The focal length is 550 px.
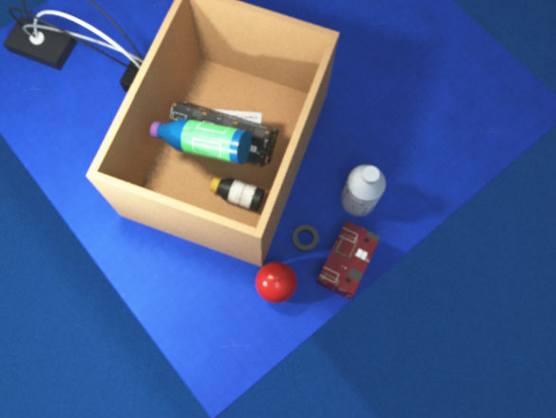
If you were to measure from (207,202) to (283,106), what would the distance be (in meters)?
0.27

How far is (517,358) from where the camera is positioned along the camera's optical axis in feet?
6.00

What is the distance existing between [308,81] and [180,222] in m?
0.41

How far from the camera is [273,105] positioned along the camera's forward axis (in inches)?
45.89

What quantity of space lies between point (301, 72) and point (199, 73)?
23.2cm

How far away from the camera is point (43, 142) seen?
1.13m

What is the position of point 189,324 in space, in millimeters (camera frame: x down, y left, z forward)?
(217, 167, 1025)

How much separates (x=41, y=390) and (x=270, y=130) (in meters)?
1.30

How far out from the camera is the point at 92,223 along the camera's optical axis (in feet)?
3.55

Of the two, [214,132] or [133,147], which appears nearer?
[214,132]

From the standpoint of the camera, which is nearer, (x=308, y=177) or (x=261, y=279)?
(x=261, y=279)

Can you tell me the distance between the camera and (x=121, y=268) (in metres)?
1.05

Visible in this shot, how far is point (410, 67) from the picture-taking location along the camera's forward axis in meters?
1.20

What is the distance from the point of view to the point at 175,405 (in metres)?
1.76

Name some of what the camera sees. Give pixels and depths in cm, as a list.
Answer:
- box (348,260): 100.8 cm
- bottle (362,190): 99.2 cm

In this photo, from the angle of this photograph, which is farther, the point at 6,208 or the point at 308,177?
the point at 6,208

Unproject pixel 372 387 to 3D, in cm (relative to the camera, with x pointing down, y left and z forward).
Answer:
(58.2, -30.8, 179.1)

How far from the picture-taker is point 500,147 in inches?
45.29
